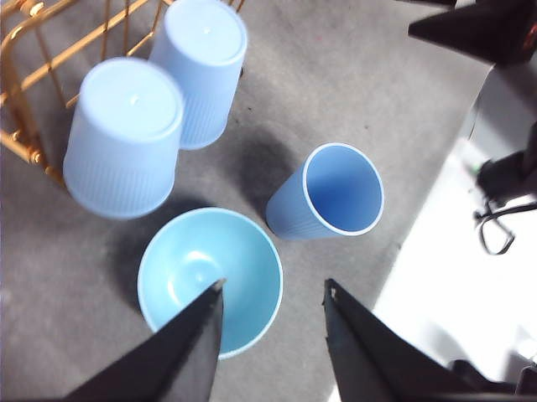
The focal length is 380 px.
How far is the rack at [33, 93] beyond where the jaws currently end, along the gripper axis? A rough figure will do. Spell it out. twenty-five centimetres
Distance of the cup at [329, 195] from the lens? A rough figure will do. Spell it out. thirty-nine centimetres
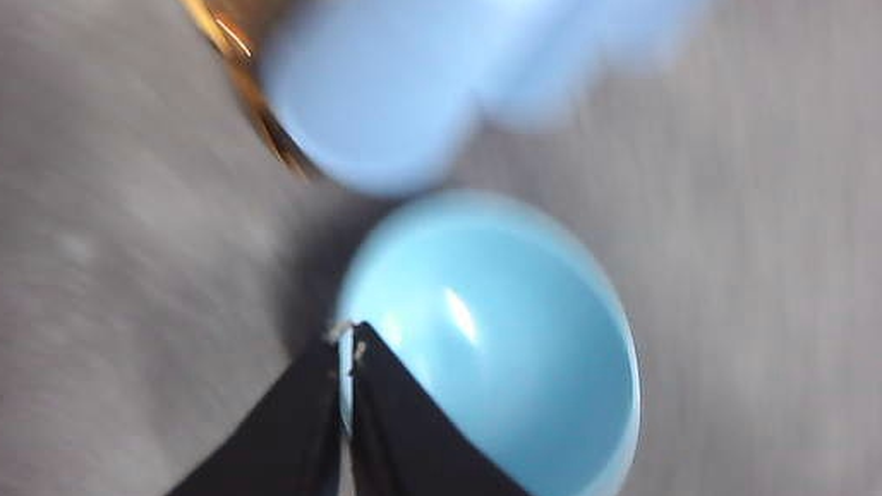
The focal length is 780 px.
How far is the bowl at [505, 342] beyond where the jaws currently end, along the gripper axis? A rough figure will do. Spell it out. eighteen centimetres
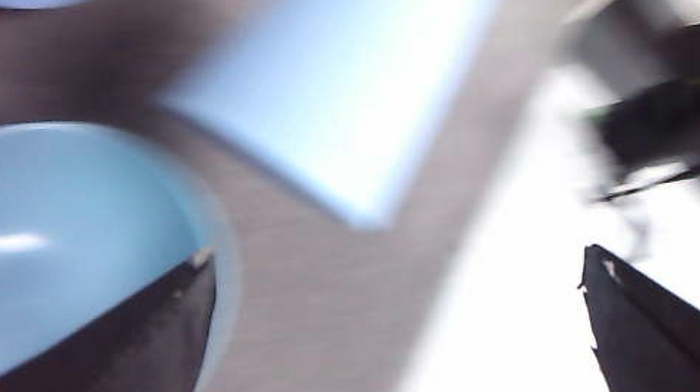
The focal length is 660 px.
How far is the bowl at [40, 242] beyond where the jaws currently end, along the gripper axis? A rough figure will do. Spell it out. thirteen centimetres
